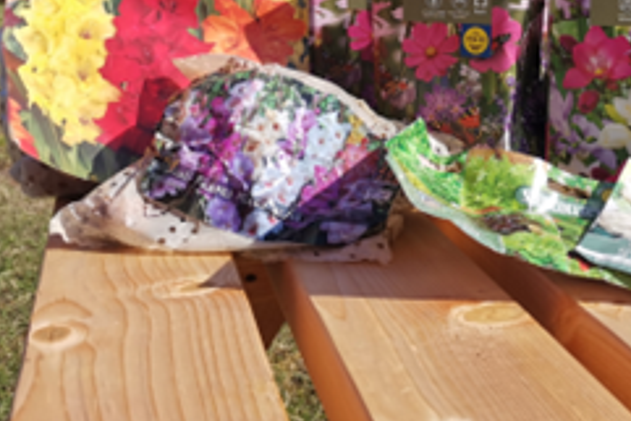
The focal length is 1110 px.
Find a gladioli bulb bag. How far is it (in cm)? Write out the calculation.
Location: (250, 171)
Edge pixels: (61, 210), (399, 129)
Apparent span = sqrt((399 - 61)^2 + (210 - 129)^2) = 348 px
Physical span ≈ 20.7 cm
Distance from the camera = focal length * physical span / apparent span = 1110 * 20.7 / 348 = 66.0 cm
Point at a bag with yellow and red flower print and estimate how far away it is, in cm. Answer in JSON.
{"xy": [134, 3], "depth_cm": 78.4}
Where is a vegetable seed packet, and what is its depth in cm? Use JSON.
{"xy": [506, 202], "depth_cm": 64.4}
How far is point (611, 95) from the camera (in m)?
0.71
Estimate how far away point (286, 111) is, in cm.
67.5
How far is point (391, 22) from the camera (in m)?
0.77
